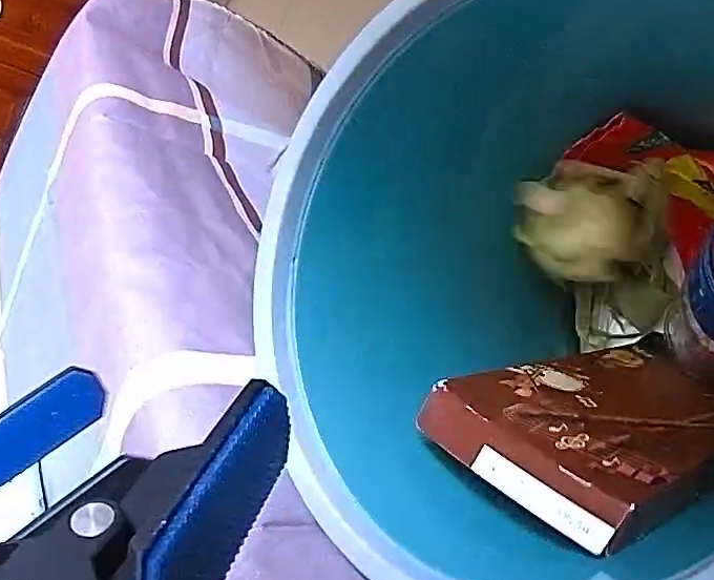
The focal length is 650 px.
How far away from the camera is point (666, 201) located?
0.293 meters

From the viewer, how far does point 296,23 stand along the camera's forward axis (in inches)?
42.47

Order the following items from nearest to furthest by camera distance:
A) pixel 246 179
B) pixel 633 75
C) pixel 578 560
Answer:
1. pixel 578 560
2. pixel 633 75
3. pixel 246 179

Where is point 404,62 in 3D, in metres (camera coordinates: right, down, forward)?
(0.017, -0.090, 0.248)

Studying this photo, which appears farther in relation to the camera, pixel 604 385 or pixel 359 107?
pixel 604 385

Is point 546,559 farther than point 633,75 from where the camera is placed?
No

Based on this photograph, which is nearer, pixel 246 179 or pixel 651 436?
pixel 651 436

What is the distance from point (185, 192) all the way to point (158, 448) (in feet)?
0.493

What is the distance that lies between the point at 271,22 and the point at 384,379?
1.021 meters

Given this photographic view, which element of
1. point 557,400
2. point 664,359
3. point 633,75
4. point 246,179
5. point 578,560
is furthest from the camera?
point 246,179

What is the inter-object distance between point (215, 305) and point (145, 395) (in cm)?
5.6

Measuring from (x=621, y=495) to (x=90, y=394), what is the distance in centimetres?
18.0

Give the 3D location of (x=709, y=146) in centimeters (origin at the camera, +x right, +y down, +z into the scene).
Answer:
(17.3, -7.0, 28.1)

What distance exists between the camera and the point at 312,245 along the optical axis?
0.271 metres

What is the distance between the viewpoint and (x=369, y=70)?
24.8 cm

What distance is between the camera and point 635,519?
7.98 inches

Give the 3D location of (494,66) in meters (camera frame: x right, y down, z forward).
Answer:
(0.056, -0.094, 0.257)

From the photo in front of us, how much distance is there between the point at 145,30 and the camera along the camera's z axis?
455 millimetres

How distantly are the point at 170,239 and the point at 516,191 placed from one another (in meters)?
0.179

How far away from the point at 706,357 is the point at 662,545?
132 mm

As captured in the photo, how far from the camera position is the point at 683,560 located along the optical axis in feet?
0.520

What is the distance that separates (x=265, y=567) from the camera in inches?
7.64

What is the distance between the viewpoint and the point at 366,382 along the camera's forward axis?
0.280 metres
